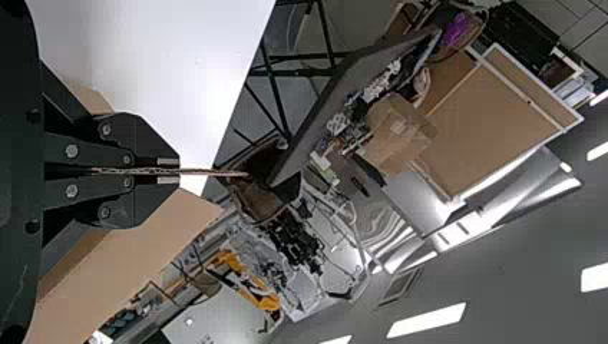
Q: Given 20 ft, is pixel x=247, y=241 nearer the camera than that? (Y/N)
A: Y
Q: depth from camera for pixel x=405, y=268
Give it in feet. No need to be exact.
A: roughly 18 ft
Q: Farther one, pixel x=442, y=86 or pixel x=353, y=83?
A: pixel x=442, y=86
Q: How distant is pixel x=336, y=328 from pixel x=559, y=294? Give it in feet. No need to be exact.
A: roughly 14 ft
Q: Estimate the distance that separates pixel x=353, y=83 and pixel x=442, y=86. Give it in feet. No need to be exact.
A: roughly 7 ft
